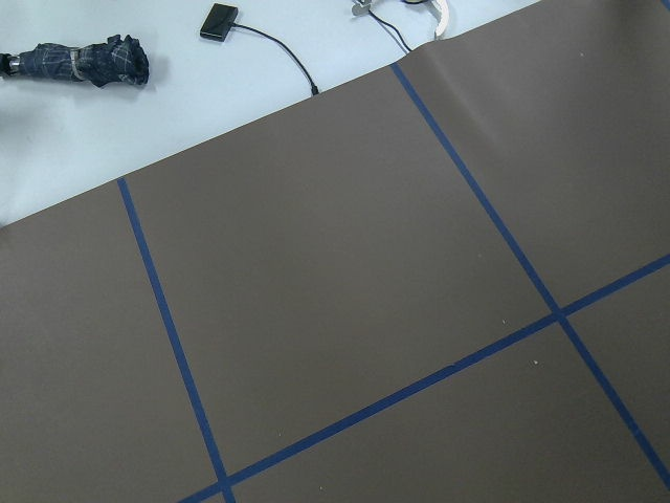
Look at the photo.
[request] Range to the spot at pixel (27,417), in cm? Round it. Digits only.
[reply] 54
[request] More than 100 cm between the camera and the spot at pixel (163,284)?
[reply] No
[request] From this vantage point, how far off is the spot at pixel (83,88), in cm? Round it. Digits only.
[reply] 82
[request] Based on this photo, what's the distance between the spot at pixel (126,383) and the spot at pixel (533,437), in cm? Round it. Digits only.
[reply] 44
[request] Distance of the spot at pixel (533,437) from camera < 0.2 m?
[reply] No
